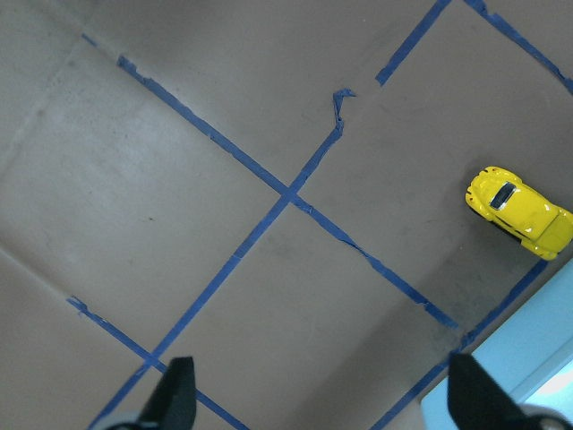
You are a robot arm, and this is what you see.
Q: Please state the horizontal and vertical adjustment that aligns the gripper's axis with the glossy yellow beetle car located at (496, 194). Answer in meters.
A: Go 0.173 m to the right and 0.057 m up.
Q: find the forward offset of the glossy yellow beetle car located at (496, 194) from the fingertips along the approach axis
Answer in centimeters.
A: About 21.5 cm.
